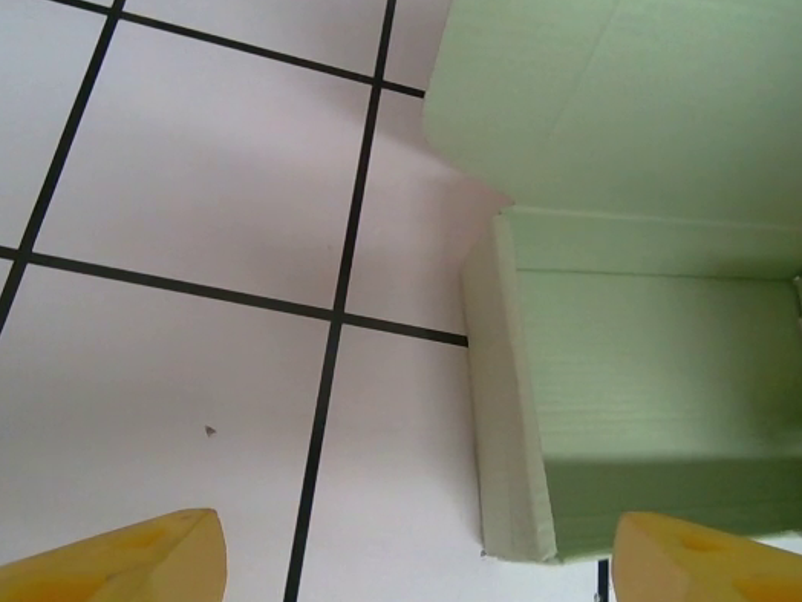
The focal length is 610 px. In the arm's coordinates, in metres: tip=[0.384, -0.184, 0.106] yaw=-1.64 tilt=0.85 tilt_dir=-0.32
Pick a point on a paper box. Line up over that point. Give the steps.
Paper box: at (683, 114)
Spot straight below the gripper: (330, 543)
Gap right in the picture ≈ 0.072 m
Gap up in the picture ≈ 0.101 m
Picture right, in the arm's axes = (cos(yaw), sin(yaw)) = (cos(-1.64), sin(-1.64)) = (-0.069, -0.998)
Picture up, in the arm's axes = (-sin(yaw), cos(yaw)) = (0.998, -0.069)
Move = gap right × picture right + gap up × picture up = 0.072 × (-0.069, -0.998) + 0.101 × (0.998, -0.069) = (0.096, -0.079) m
New position = tip + move = (0.384, -0.184) + (0.096, -0.079) = (0.480, -0.263) m
Length of the move = √(0.096² + (-0.079)²) = 0.124 m
Already lined up (within 0.02 m)? 0.124 ≥ 0.02, so no
